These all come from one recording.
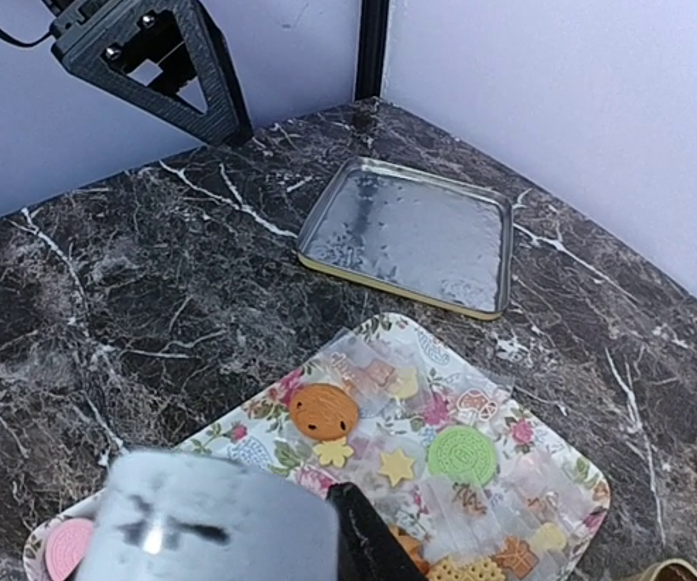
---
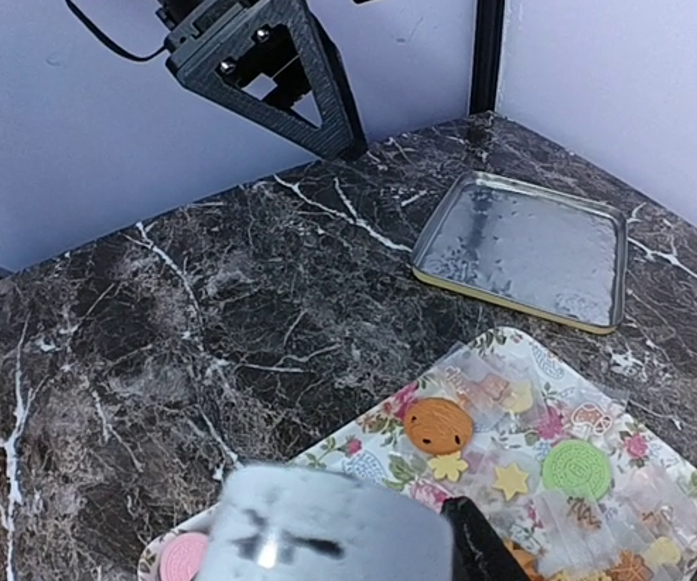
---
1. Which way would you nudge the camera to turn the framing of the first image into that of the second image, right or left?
Left.
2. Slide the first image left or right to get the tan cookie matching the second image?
Right.
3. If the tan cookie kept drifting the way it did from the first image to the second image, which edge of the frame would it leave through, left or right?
Right.
